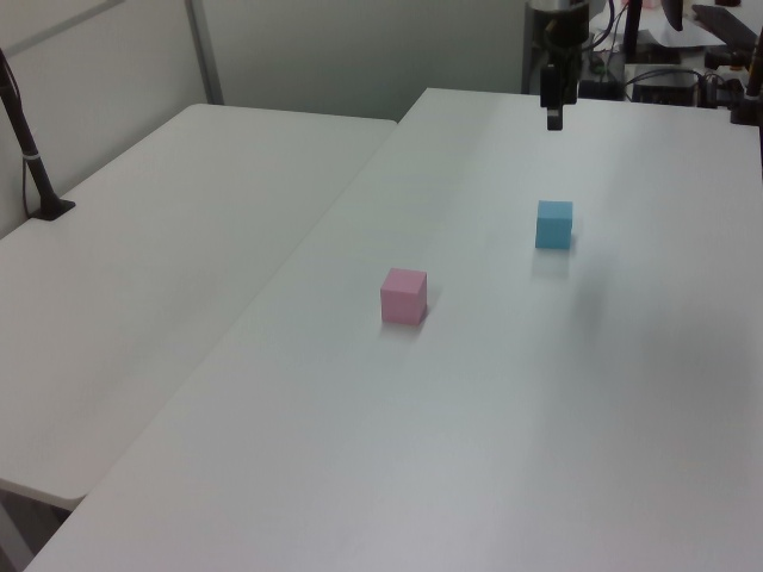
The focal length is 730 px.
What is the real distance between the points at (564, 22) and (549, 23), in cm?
2.1
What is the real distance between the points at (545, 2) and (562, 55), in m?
0.079
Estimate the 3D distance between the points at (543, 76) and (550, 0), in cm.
9.9
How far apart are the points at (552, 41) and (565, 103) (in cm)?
15.0
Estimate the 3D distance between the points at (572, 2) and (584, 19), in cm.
4.2
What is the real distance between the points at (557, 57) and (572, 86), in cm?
11.1
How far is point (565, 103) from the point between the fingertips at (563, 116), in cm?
4.4
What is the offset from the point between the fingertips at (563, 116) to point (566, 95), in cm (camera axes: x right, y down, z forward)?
1.2, -3.7, 2.4
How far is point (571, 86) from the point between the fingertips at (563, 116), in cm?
5.2
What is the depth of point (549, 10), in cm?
97.9
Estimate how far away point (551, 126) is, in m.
1.066
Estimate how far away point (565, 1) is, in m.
0.967
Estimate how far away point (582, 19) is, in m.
0.996
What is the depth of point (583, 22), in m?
0.999
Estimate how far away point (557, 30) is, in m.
0.998
